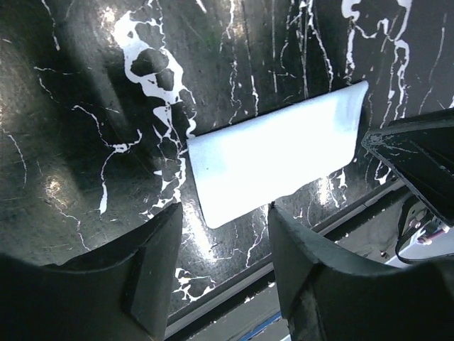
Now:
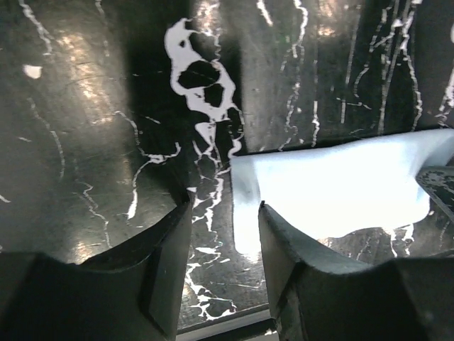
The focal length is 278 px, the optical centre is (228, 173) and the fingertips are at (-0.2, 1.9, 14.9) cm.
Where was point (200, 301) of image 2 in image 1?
[181, 284]
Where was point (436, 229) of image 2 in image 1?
[361, 174]
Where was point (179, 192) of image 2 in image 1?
[147, 177]
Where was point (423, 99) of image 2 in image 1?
[332, 65]
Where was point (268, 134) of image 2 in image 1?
[218, 110]
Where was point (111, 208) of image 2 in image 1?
[82, 206]
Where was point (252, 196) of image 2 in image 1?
[211, 172]
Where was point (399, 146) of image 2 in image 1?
[322, 106]
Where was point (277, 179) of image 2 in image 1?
[231, 151]
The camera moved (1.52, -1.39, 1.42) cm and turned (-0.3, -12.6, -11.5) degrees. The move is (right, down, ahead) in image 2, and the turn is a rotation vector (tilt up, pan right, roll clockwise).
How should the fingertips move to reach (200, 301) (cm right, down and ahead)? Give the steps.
Match in image 1: (181, 284)
Lens distortion: small
Without the rotation = (181, 284) rotated by (0.3, 12.6, 11.5) degrees = (222, 275)
Shift in y = 275 - 301 = -26 px
Pixels from centre = 275 - 173 = 102 px
Depth = (focal length * move down - pixels from centre * move ahead) / shift = (278 * (-1.39) - 102 * 1.42) / (-26) = (-386.42 - 144.84) / (-26) = -531.26 / (-26) = 20.4 cm
Right of the camera = (x - centre x) * depth / focal length = (200 - 228) * 20.4 / 278 = -2.1 cm
Down from the camera = (y - centre y) * depth / focal length = (301 - 173) * 20.4 / 278 = 9.4 cm
Offset = (right, down, depth) - fingertips = (-2.1, 9.4, 20.4) - (-0.2, 1.9, 14.9) = (-1.9, 7.5, 5.5) cm
Between the fingers? no
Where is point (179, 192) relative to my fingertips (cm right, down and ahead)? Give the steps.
Match in image 1: (147, 177)
Lens distortion: small
Without the rotation = (147, 177) rotated by (0.3, 12.6, 11.5) degrees = (211, 166)
Shift in x = 211 - 179 = 32 px
Pixels from centre = 211 - 228 = -17 px
Depth = (focal length * move right - pixels from centre * move ahead) / shift = (278 * 1.52 - (-17) * 1.42) / 32 = (422.56 - (-24.14)) / 32 = 446.7 / 32 = 14.0 cm
Right of the camera = (x - centre x) * depth / focal length = (179 - 228) * 14.0 / 278 = -2.5 cm
Down from the camera = (y - centre y) * depth / focal length = (192 - 173) * 14.0 / 278 = 1.0 cm
Offset = (right, down, depth) - fingertips = (-2.5, 1.0, 14.0) - (-0.2, 1.9, 14.9) = (-2.3, -0.9, -0.9) cm
Between the fingers? maybe
